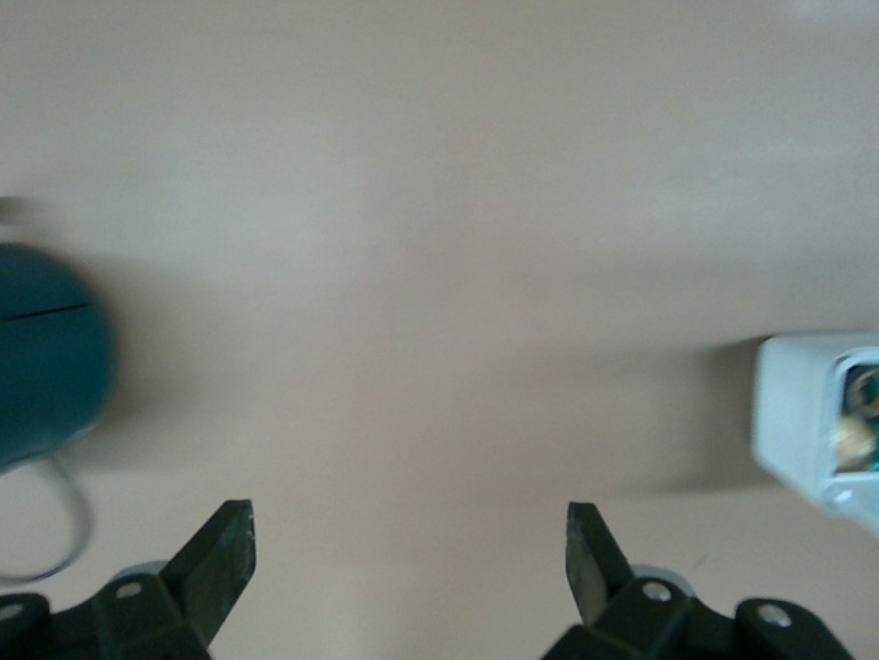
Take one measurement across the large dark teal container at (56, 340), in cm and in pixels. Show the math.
True size ≈ 18.5 cm
Edges: (57, 261), (57, 447)
Apparent size = 447 - 261 = 186 px
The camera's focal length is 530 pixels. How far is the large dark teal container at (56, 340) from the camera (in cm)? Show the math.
Distance = focal length · true size / apparent size = 530 · 18.5 / 186 = 52.7 cm
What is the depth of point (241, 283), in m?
0.56
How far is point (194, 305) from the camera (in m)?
0.56
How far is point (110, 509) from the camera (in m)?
0.60
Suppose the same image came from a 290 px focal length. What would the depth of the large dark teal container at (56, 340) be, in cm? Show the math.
Distance = focal length · true size / apparent size = 290 · 18.5 / 186 = 28.8 cm
